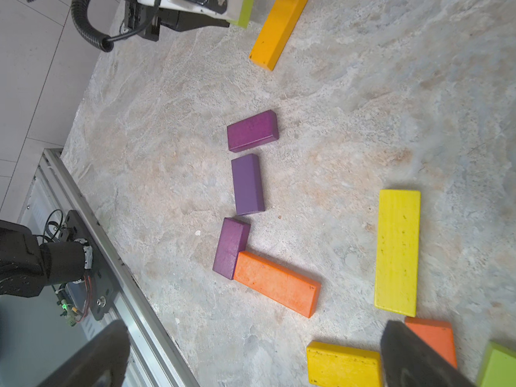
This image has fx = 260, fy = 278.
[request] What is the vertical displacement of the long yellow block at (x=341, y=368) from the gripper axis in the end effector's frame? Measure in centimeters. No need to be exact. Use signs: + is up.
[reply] -14
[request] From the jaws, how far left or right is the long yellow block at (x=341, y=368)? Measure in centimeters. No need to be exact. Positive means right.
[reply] 7
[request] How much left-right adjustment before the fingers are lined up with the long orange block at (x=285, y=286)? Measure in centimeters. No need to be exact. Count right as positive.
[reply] 3
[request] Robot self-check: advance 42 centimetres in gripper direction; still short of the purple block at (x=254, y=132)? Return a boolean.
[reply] false
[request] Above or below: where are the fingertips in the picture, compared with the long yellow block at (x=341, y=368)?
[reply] above
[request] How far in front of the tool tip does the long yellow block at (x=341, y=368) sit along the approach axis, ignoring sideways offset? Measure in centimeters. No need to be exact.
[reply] 7
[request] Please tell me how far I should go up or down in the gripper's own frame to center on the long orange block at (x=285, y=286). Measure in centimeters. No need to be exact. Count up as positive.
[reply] -11
